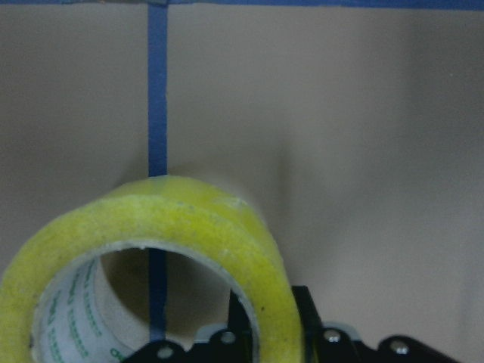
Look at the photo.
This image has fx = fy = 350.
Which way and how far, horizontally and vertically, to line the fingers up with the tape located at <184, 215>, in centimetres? Left 3.2 cm / up 5.0 cm.
